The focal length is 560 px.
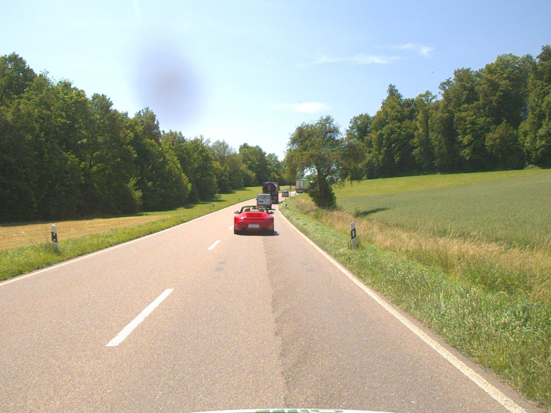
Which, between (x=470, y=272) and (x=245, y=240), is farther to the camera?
(x=245, y=240)

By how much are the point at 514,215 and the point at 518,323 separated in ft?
94.4

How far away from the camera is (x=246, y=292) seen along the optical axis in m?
9.62

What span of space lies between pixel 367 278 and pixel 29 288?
21.5 feet

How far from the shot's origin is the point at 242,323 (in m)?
7.05

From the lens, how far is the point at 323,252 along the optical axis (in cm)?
1725

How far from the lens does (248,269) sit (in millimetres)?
12609

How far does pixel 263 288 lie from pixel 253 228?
14.2 m

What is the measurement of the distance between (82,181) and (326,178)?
3561 cm

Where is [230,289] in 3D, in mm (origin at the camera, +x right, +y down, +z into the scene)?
(-803, 1400, 9835)

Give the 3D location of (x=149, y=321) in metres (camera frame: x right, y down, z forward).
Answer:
(-1.62, 1.41, 7.12)

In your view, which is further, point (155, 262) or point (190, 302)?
point (155, 262)

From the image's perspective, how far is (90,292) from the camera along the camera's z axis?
971 cm

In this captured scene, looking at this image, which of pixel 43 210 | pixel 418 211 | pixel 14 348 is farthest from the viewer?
pixel 43 210

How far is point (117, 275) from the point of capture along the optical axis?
39.1 feet

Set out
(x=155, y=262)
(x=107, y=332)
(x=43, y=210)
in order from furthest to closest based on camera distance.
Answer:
(x=43, y=210), (x=155, y=262), (x=107, y=332)

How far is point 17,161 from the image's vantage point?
64.9 metres

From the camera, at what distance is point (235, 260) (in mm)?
14535

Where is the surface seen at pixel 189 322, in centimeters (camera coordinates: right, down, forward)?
(-111, 142, 715)

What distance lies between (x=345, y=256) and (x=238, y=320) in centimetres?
838

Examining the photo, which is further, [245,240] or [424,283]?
[245,240]

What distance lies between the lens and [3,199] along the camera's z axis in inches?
2529

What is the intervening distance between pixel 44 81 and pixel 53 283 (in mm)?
74527
